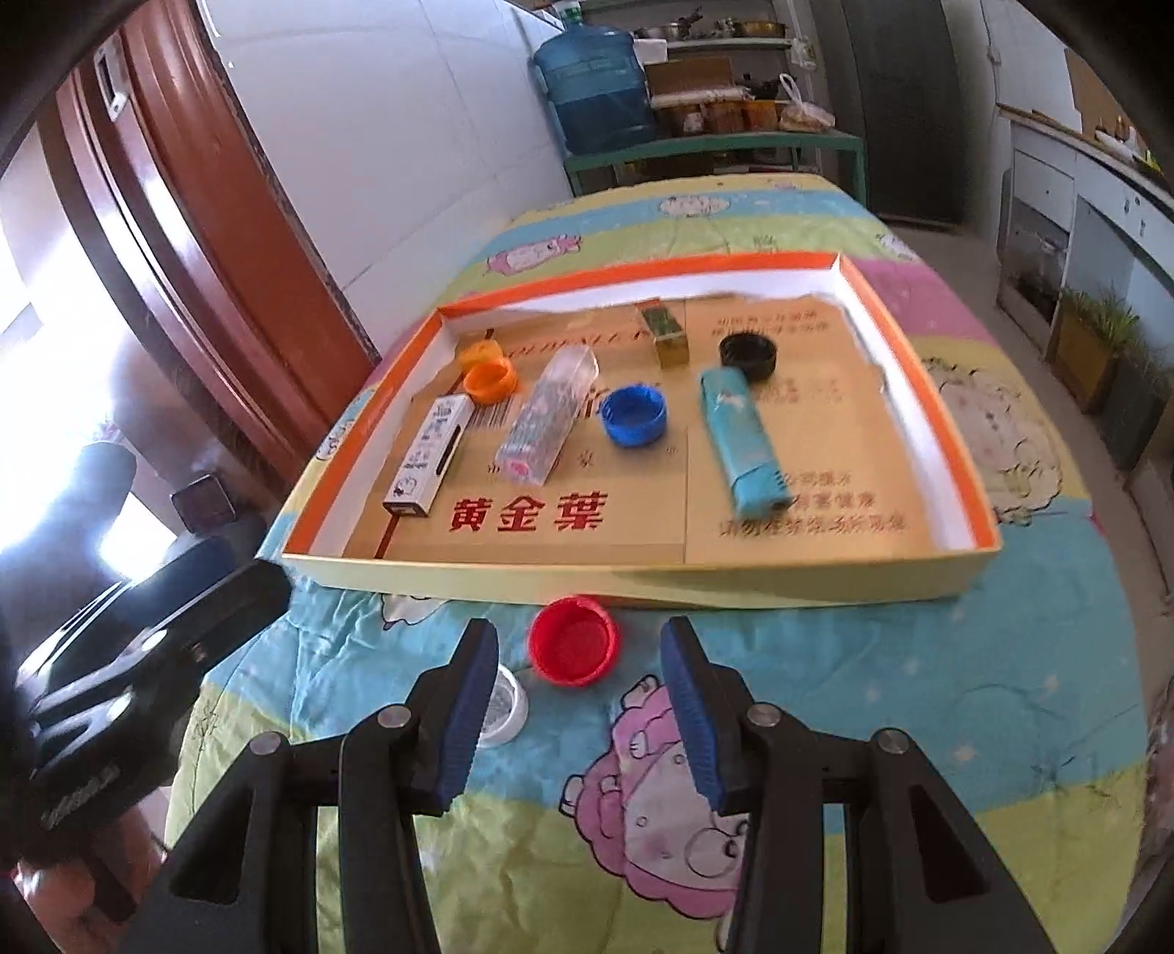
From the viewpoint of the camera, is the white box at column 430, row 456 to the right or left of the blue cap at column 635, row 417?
left
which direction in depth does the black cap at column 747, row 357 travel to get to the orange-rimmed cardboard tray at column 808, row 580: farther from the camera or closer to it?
closer
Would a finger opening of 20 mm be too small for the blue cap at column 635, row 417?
yes
